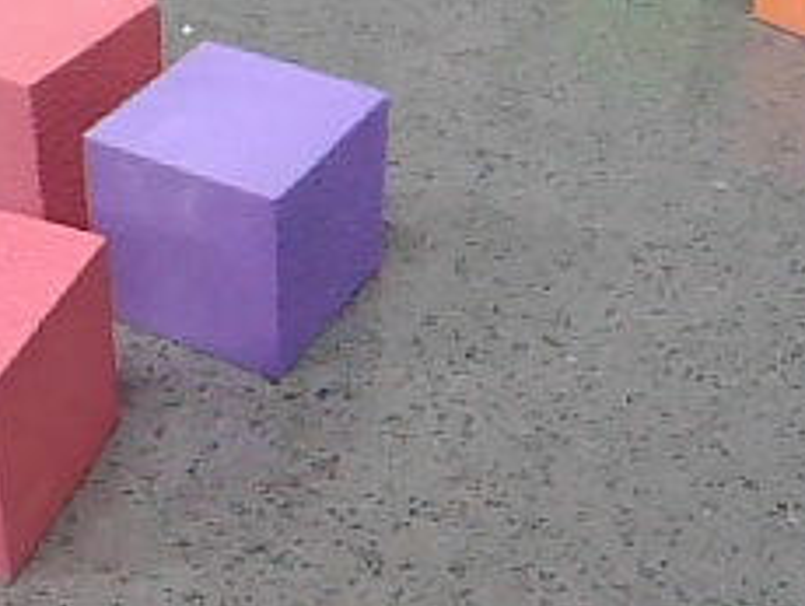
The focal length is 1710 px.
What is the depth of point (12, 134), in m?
0.476
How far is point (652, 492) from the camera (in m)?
0.433
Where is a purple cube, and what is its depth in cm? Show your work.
Location: (239, 194)
Edge pixels: (191, 346), (276, 61)
Span in the image = sqrt((276 - 191)**2 + (346 - 61)**2) = 297 px
Physical span ~ 8.2 cm
Distance from the camera = focal length * physical span / span in the image = 1710 * 8.2 / 297 = 47.2 cm
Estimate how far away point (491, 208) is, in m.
0.531
